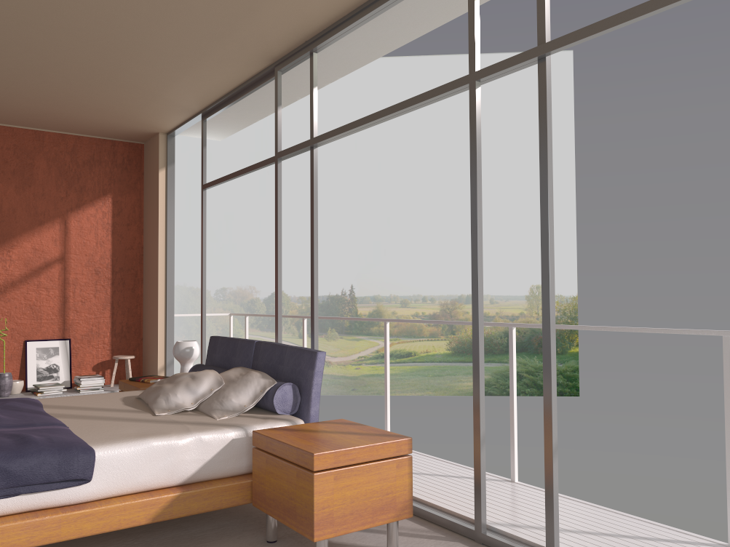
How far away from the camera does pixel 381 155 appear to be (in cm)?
2423

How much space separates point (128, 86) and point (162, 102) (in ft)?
1.58

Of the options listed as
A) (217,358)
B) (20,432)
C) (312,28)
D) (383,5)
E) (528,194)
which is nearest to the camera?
(20,432)

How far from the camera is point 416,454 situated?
485 cm

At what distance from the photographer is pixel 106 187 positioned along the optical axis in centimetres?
755

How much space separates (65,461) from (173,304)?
15.0 feet

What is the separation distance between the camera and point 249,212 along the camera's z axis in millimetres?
24530

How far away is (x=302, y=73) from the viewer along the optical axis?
5464 millimetres

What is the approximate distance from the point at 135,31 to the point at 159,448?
301 cm

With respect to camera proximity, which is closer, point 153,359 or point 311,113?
point 311,113

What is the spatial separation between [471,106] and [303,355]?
1.75 m

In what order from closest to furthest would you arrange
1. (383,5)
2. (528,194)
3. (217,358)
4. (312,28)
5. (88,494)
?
(88,494) < (383,5) < (312,28) < (217,358) < (528,194)

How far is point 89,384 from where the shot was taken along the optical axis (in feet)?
22.5

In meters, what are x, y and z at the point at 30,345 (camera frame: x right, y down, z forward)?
(-3.64, 0.78, 7.01)

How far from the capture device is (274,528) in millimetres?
3299

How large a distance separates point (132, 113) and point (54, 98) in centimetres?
75

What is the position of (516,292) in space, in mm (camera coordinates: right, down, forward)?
(5543, 679, 23646)

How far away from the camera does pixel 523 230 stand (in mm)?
23714

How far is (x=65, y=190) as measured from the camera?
729cm

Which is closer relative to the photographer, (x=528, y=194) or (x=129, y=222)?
(x=129, y=222)

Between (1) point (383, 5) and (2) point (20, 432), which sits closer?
(2) point (20, 432)

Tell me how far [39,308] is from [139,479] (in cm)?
474

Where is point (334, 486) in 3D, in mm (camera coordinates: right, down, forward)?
(-137, 957, 2898)
